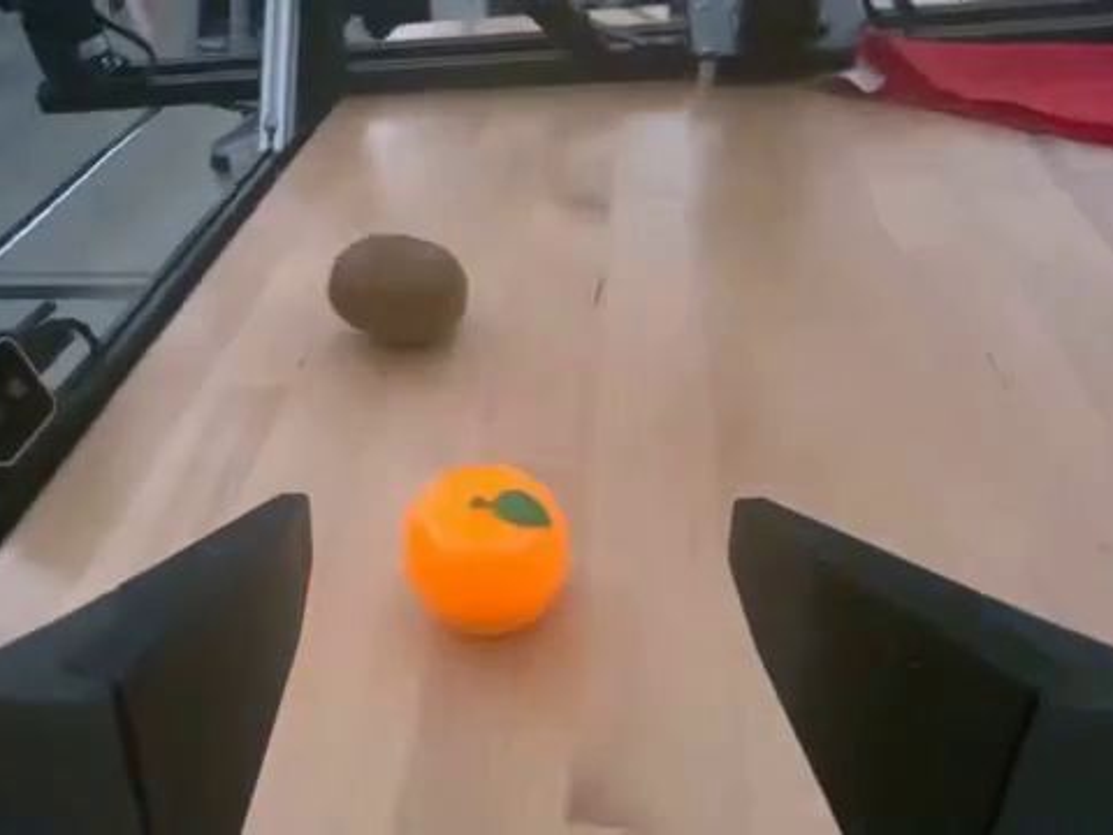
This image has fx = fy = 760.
Would the orange fruit make it through a 10 centimeters-wide passage?
Answer:
Yep
What's the depth to the brown kiwi-like pc? No need to be exact. Tell me briefly.
Answer:
Maybe 34 centimeters.
Tell me if the brown kiwi-like pc would slide into a 3 centimeters opening without touching the sides.
Answer:
Nope
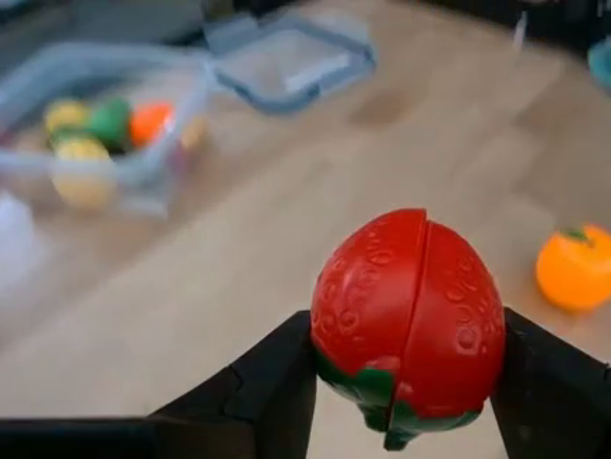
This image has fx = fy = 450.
What's the depth to the red toy strawberry? No need to be exact. Tell me briefly.
Answer:
Maybe 8 centimeters.
Tell me if the red toy strawberry would slide into a 9 centimeters opening without touching the sides.
Answer:
Yep
